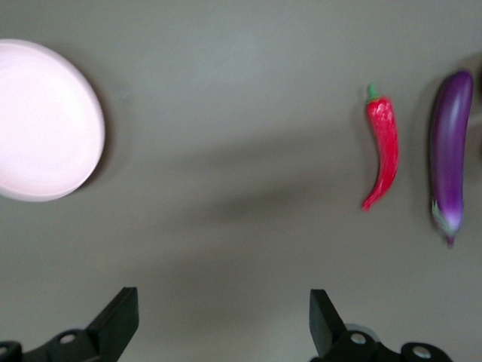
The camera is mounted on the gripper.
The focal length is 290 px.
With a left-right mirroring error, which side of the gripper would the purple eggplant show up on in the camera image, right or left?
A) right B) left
B

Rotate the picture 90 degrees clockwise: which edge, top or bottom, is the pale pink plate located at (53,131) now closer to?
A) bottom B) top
B

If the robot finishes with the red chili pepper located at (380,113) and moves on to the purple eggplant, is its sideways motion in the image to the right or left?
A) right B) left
A

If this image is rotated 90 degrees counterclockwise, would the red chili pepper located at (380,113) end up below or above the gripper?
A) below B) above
B

